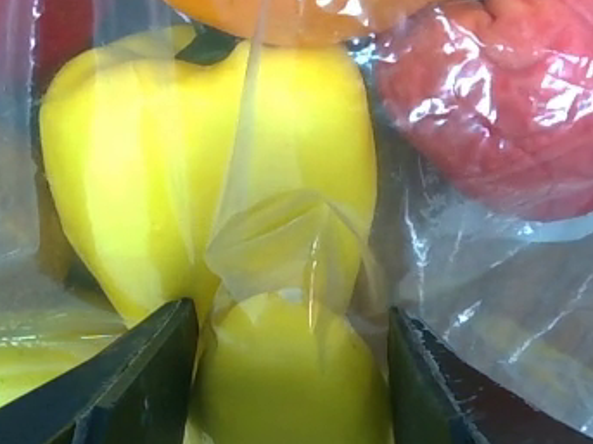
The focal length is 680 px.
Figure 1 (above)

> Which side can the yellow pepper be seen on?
Left
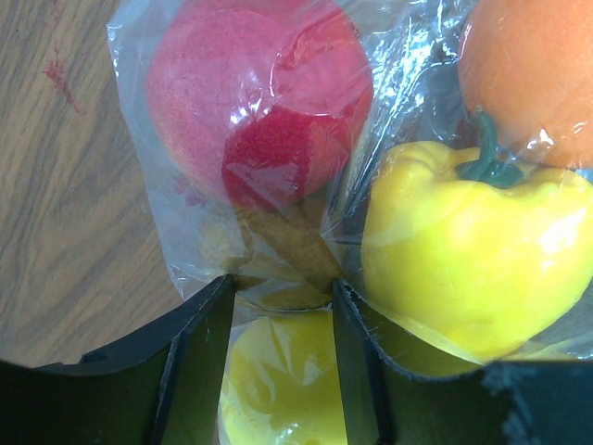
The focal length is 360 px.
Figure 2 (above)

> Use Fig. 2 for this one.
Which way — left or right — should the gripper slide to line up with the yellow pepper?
Right
